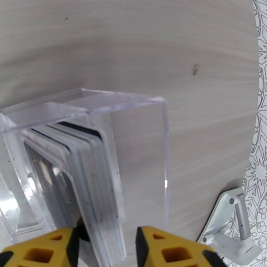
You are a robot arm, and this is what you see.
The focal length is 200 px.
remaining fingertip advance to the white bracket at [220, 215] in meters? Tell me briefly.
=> Approx. 0.103 metres.
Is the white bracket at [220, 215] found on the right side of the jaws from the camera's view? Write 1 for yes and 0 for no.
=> 1
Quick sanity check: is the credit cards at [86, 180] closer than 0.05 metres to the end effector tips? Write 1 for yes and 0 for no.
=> 1
